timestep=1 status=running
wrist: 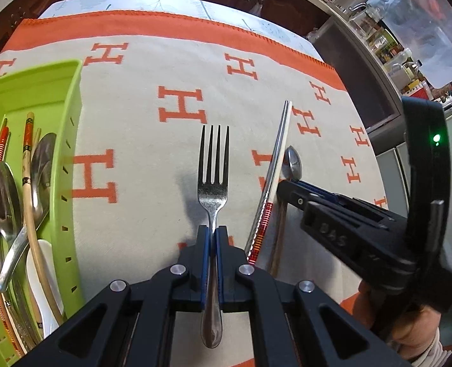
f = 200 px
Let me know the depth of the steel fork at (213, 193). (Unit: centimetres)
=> 13.4
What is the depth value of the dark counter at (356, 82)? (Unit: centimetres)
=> 60.6
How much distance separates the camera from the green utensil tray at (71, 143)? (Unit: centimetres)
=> 11.7
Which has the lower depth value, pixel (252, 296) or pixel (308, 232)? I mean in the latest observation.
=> pixel (252, 296)
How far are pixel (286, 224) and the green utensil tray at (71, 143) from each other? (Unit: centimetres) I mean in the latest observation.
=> 20.9
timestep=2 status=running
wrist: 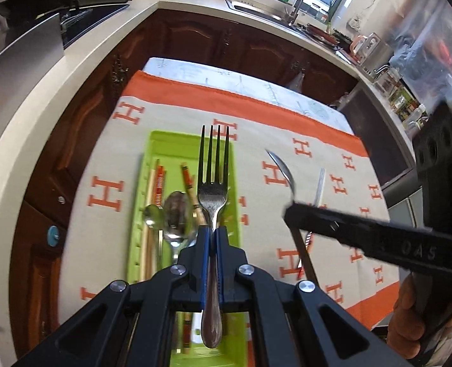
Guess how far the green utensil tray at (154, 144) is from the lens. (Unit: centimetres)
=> 25.9
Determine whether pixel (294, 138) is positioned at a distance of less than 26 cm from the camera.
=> no
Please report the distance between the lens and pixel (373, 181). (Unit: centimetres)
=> 45.6
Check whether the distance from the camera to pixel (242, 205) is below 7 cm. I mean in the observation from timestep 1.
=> no
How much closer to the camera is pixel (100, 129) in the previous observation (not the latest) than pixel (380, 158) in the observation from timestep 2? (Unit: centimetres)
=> 59.0
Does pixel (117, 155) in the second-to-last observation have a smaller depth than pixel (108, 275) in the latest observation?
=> yes
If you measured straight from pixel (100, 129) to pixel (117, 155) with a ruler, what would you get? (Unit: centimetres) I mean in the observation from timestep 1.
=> 3.1
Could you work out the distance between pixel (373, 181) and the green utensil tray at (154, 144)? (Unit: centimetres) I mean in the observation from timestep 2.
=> 57.0
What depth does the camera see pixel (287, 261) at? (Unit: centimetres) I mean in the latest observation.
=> 26.7
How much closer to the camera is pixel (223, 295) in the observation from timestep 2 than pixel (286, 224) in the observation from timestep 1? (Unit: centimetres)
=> 11.9
